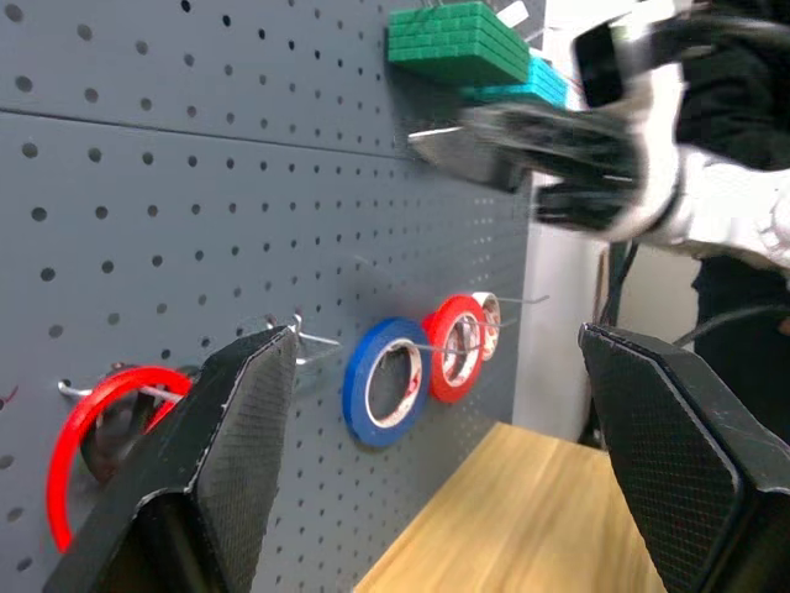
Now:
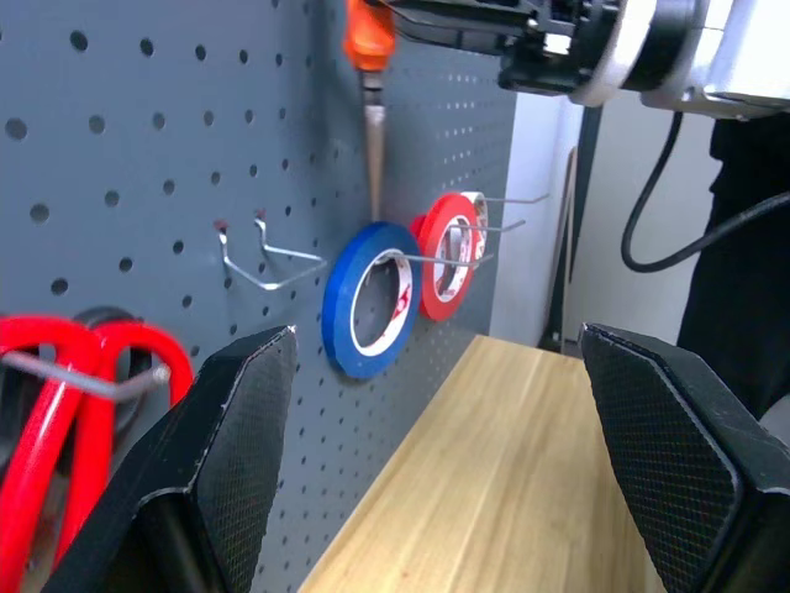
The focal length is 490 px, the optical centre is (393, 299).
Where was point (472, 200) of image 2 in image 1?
[481, 300]
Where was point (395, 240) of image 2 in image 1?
[406, 332]
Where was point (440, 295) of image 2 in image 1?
[449, 380]
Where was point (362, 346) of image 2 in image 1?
[376, 418]
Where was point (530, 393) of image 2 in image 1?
[543, 478]
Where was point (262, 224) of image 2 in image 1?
[299, 317]
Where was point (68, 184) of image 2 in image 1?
[176, 291]
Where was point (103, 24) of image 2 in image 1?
[207, 197]
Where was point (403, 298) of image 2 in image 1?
[414, 380]
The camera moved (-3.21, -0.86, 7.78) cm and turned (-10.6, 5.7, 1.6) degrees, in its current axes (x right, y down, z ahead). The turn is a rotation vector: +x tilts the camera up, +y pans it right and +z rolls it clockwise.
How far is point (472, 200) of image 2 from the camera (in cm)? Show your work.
In image 1: (481, 300)
Lens distortion: small
Without the rotation = (481, 300) rotated by (10.6, -5.7, -1.6) degrees = (431, 207)
Disparity in x = 431 - 472 = -41 px
Pixels from centre = 431 - 393 = 38 px
Depth = (focal length * move right - pixels from centre * move ahead) / disparity = (490 * (-3.21) - 38 * 7.78) / (-41) = (-1572.9 - 295.64) / (-41) = -1868.54 / (-41) = 45.6 cm
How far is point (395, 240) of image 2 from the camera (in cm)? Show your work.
In image 1: (406, 332)
Lens distortion: small
Without the rotation = (406, 332) rotated by (10.6, -5.7, -1.6) degrees = (357, 241)
Disparity in x = 357 - 395 = -38 px
Pixels from centre = 357 - 393 = -36 px
Depth = (focal length * move right - pixels from centre * move ahead) / disparity = (490 * (-3.21) - (-36) * 7.78) / (-38) = (-1572.9 - (-280.08)) / (-38) = -1292.82 / (-38) = 34.0 cm
